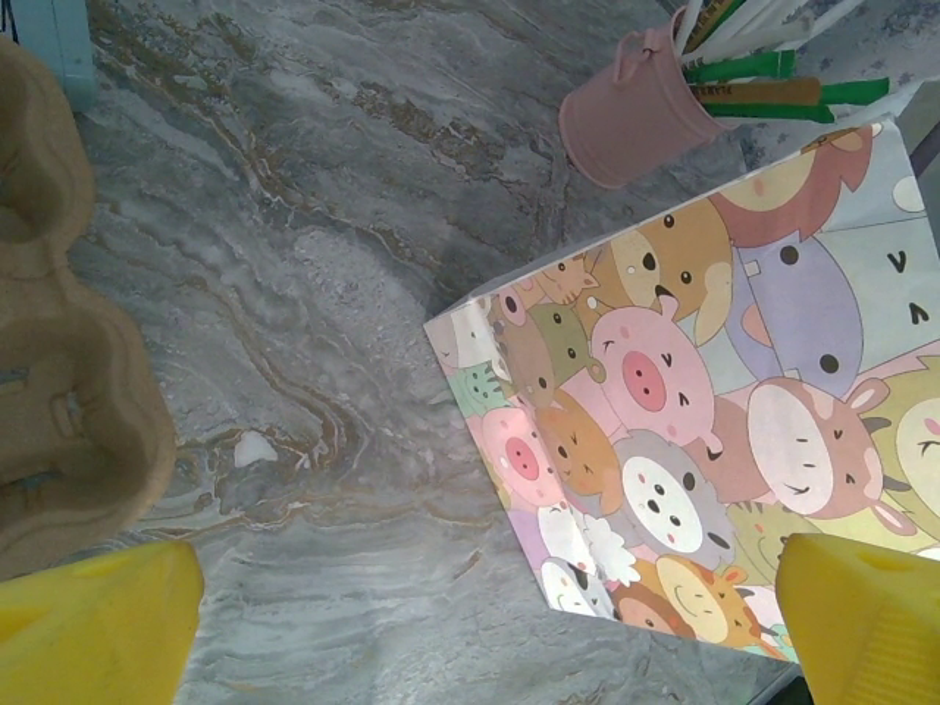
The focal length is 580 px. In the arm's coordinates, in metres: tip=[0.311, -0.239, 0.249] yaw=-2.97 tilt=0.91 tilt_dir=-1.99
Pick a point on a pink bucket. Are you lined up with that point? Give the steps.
Pink bucket: pixel (635, 116)
Going straight down, the gripper lands at: (204, 532)
Gap right in the picture ≈ 0.249 m
Gap up in the picture ≈ 0.295 m
Picture right, in the arm's axes = (cos(yaw), sin(yaw)) = (cos(-2.97), sin(-2.97)) = (-0.985, -0.171)
Picture up, in the arm's axes = (-sin(yaw), cos(yaw)) = (0.171, -0.985)
Move = gap right × picture right + gap up × picture up = 0.249 × (-0.985, -0.171) + 0.295 × (0.171, -0.985) = (-0.195, -0.333) m
Goal = tip + move = (0.311, -0.239) + (-0.195, -0.333) = (0.116, -0.572) m
Distance to move = √((-0.195)² + (-0.333)²) = 0.386 m
Lined up (within 0.02 m)? 0.386 ≥ 0.02, so no
